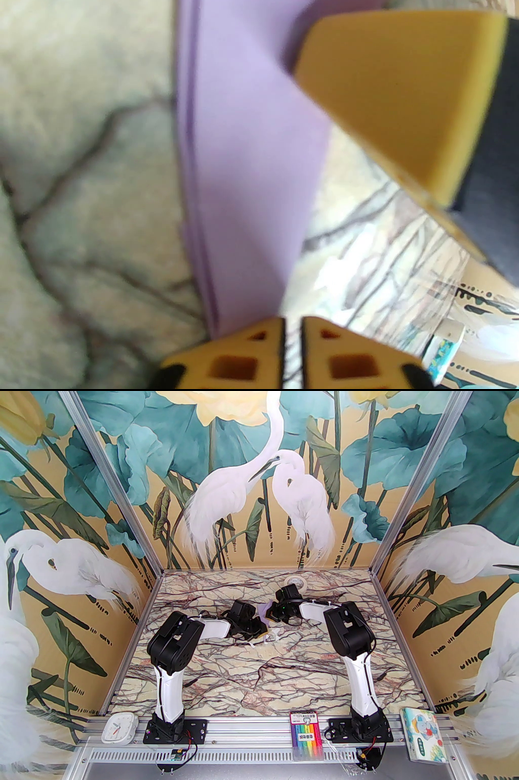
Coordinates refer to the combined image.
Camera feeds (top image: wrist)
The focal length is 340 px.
fingertip-to-paper at (243, 140) distance:
5.6cm
